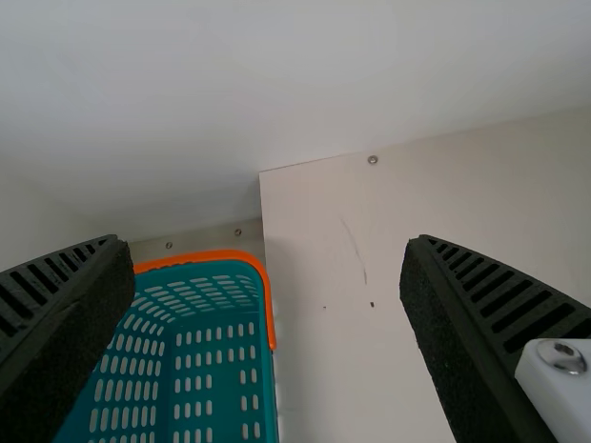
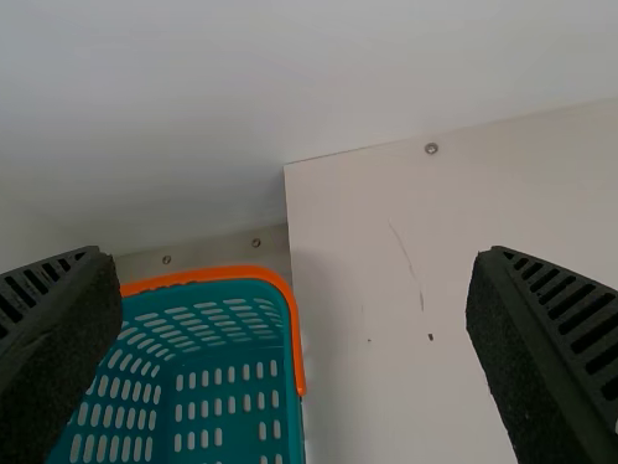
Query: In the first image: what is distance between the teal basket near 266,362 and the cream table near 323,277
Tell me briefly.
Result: roughly 0.136 m
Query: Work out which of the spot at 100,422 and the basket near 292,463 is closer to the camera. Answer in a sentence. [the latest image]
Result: I'd say the basket near 292,463.
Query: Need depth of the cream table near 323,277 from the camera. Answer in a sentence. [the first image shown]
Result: The depth is 0.495 m.
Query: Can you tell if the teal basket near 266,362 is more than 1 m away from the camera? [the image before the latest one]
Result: No.
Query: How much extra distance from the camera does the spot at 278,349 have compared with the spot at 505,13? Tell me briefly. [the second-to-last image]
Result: 0.089 m, approximately.
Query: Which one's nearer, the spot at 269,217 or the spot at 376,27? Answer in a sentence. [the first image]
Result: The nearer one is the spot at 376,27.
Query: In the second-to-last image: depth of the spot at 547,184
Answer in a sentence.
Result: That's 0.489 m.
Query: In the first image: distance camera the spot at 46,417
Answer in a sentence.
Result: That's 0.074 m.
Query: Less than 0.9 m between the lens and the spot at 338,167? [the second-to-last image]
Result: Yes.
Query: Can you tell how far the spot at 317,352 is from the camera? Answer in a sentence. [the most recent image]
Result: It's 0.483 m away.
